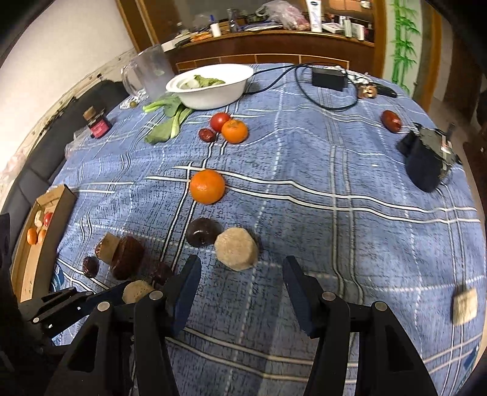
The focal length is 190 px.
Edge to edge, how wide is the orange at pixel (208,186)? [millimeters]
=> Just about 34 millimeters.
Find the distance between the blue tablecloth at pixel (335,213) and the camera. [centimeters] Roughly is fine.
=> Maybe 15 centimeters.
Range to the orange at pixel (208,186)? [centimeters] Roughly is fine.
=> Approximately 17 centimeters.
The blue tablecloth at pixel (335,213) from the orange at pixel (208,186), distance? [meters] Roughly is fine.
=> 0.12 meters
